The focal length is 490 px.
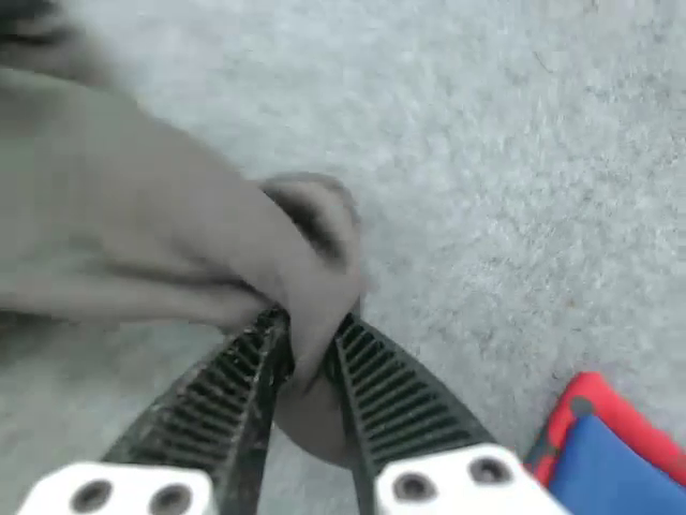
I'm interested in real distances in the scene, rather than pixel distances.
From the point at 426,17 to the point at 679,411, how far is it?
23.2 cm

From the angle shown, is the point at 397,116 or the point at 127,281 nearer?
the point at 127,281

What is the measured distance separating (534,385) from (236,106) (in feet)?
0.610

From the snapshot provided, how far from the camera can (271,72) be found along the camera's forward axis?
21.2 centimetres

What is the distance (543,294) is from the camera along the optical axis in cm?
23.3

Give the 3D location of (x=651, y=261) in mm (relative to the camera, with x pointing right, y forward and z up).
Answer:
(159, 246, -4)

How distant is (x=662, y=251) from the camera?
0.248 metres

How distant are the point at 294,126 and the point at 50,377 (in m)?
0.141

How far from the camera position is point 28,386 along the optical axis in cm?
18.9

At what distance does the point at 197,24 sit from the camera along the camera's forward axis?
20.6 cm

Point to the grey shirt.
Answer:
(162, 237)

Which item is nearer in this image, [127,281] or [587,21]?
[127,281]

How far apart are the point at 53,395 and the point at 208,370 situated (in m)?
0.124

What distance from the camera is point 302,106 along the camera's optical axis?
0.702ft

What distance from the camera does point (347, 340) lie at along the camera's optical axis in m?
0.125

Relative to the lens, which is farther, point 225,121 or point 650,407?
point 650,407

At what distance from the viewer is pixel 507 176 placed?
0.762 feet

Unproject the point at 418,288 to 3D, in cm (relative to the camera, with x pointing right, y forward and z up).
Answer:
(3.7, 22.1, -1.6)
